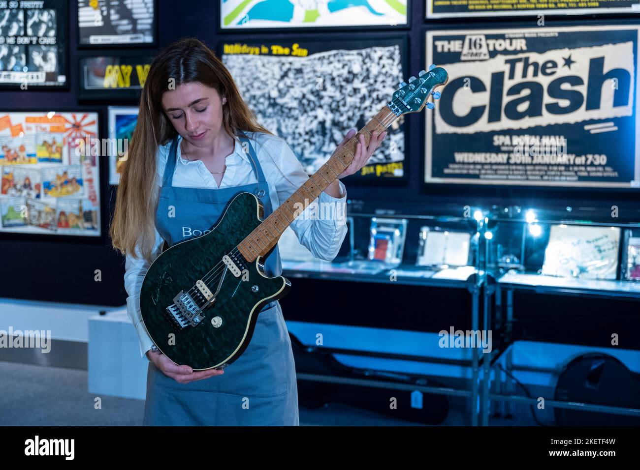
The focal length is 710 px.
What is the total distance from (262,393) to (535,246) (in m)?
2.04

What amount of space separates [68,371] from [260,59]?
2.39 m

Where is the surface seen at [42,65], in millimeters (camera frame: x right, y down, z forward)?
(-1785, -1090, 4582)

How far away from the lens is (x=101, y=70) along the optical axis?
4438 mm

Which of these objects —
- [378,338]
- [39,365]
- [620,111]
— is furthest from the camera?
[39,365]

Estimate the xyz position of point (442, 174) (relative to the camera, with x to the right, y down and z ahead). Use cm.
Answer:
(65, -32, 377)

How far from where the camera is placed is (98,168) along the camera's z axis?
4539 mm

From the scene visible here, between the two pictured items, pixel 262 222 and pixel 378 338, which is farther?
pixel 378 338

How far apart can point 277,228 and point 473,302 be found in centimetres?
181

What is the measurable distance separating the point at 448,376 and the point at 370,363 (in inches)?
17.7

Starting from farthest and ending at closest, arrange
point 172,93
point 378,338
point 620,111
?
1. point 378,338
2. point 620,111
3. point 172,93

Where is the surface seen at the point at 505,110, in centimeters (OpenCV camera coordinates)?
(94, -63, 360)

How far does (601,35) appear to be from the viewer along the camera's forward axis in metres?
3.44

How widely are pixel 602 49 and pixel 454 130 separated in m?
0.80

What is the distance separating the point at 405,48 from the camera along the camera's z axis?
377cm

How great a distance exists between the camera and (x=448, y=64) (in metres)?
3.68

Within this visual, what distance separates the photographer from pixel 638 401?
3236mm

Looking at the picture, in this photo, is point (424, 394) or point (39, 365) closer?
point (424, 394)

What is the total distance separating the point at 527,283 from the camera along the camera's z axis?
3176 millimetres

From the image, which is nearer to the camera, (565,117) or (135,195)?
(135,195)

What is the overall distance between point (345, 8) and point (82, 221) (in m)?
2.16

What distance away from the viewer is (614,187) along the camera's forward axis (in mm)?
3484

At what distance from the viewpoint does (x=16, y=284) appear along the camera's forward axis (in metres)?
4.84
